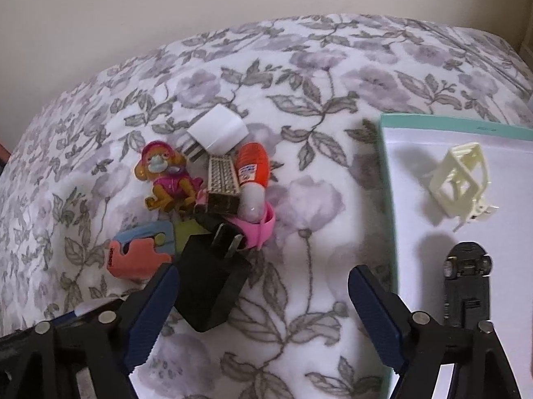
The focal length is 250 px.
Prompt: Edge to edge, how wide is the orange glue bottle (cm)? No need to be exact. Spell it out.
Response: Two centimetres.

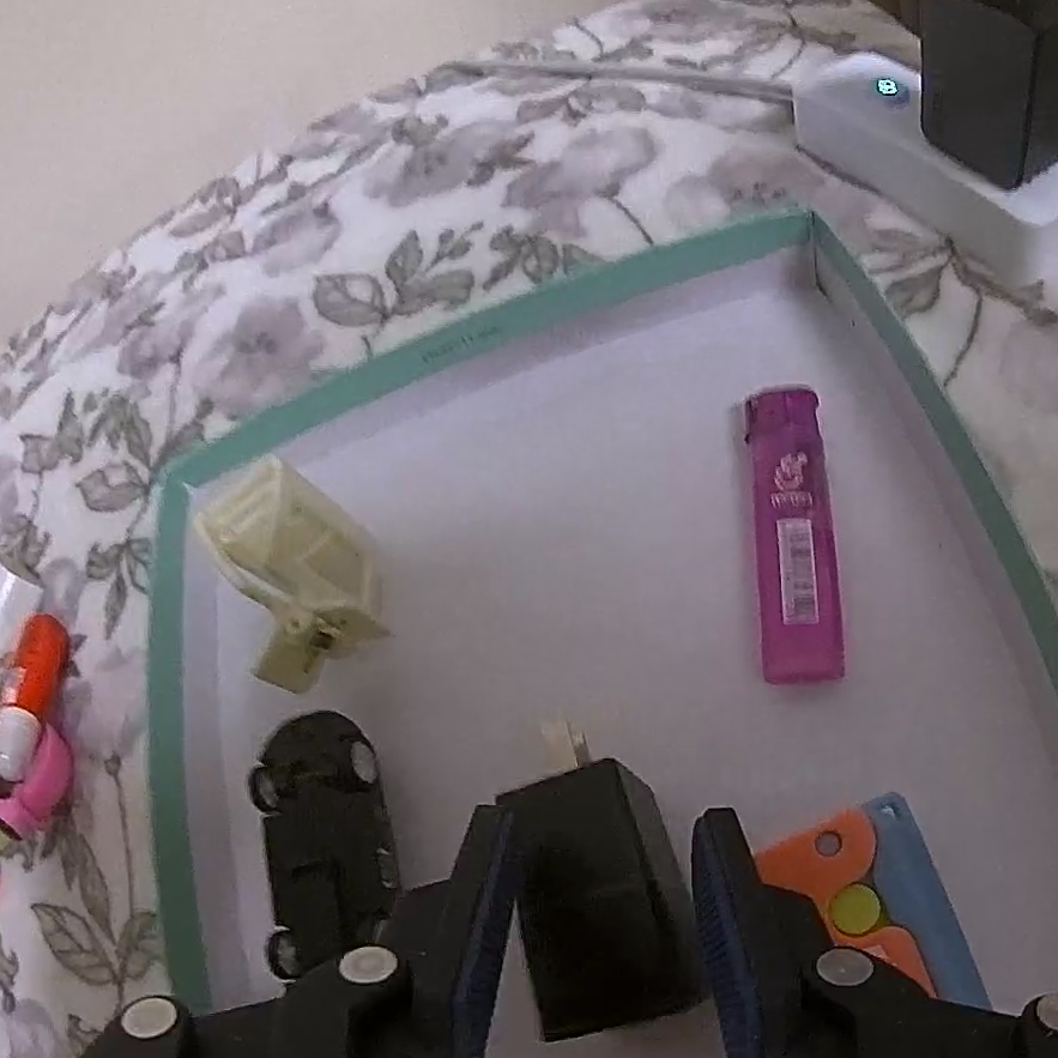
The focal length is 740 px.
Prompt: Edge to edge, how wide is the purple lighter (cm)? No need to be exact. Spell it out.
Response: Two centimetres.

